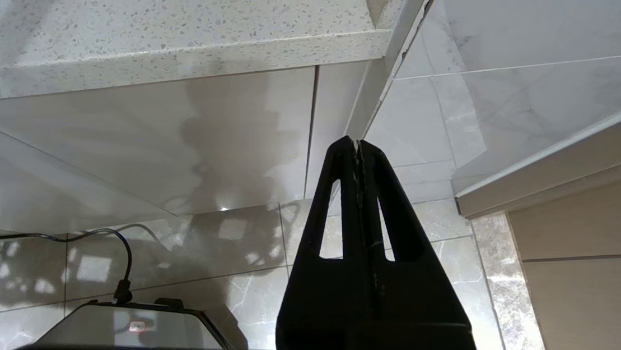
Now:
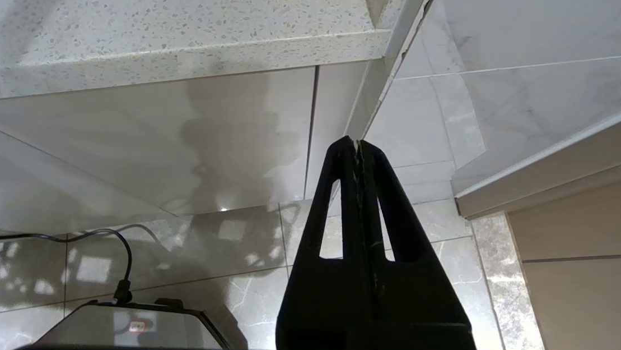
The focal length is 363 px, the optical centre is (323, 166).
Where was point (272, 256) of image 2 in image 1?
[273, 255]
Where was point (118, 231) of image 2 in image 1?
[118, 230]
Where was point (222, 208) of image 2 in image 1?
[222, 208]
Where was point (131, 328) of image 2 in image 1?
[131, 328]
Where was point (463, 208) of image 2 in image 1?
[464, 207]
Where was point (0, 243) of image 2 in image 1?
[0, 243]
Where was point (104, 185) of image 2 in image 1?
[104, 185]
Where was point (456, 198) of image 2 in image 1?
[456, 198]
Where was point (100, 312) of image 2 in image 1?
[100, 311]
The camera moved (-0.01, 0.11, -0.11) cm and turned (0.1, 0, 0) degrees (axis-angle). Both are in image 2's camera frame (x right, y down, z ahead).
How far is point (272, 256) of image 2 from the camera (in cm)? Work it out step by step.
Same point in image 1: (273, 255)
Lens distortion: small
Corrected for the turn = (273, 255) rotated by (-0.1, 0, 0) degrees = (273, 256)
Shift in x = 273 - 272 = 1 px, too small to triangulate
Estimated depth ≈ 102.6 cm
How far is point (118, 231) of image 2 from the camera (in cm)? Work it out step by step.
Same point in image 1: (118, 230)
Lens distortion: small
Corrected for the turn = (118, 230) rotated by (-0.1, 0, 0) degrees = (118, 231)
Shift in x = 118 - 118 = 0 px, too small to triangulate
Estimated depth ≈ 103.2 cm
